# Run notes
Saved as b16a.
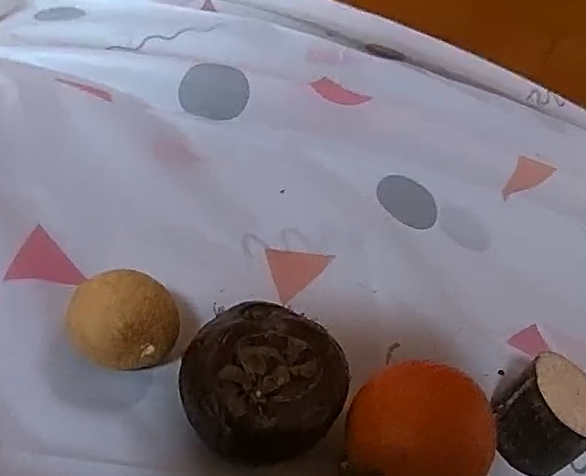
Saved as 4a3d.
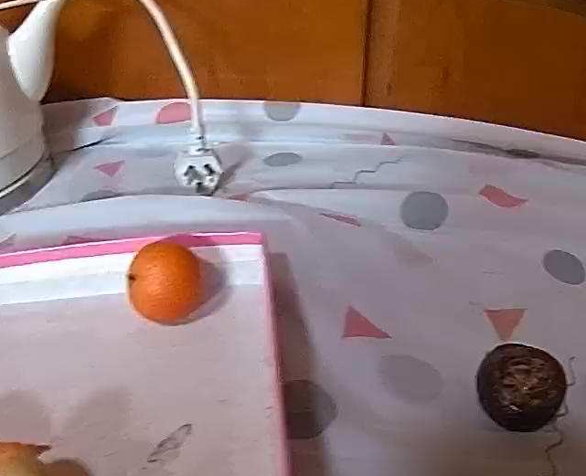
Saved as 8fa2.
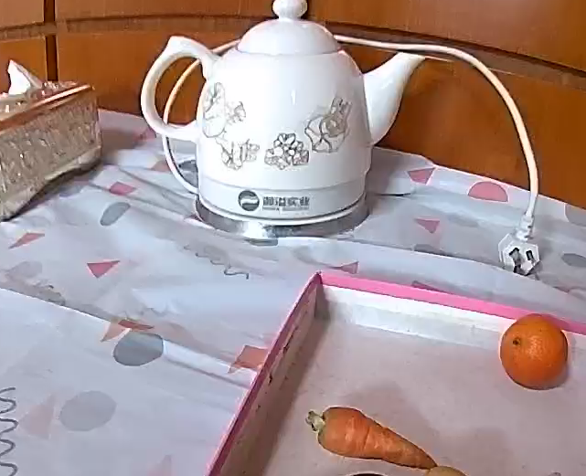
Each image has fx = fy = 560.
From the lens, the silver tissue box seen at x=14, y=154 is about 487 millimetres away.
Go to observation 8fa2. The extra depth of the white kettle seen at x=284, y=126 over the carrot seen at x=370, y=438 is 183 millimetres.
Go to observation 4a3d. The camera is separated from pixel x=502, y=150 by 478 millimetres.
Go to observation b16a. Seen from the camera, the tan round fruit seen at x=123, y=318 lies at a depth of 129 millimetres.
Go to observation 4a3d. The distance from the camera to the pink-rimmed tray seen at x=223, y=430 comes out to 211 millimetres.
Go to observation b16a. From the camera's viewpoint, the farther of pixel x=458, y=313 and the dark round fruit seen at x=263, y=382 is pixel x=458, y=313.
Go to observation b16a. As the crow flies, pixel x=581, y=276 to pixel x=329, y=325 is 161 millimetres.
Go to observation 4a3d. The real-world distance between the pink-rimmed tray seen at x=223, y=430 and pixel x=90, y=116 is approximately 363 millimetres.
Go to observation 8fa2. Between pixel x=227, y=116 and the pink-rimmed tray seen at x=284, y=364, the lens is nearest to the pink-rimmed tray seen at x=284, y=364.
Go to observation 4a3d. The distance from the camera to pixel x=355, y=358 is 251 millimetres.
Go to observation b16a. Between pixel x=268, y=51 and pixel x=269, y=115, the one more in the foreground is pixel x=269, y=115.
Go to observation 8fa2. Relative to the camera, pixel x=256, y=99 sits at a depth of 416 millimetres.
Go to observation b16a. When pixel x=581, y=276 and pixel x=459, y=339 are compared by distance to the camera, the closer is pixel x=459, y=339.
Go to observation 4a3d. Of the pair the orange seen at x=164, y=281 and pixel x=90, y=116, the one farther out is pixel x=90, y=116.
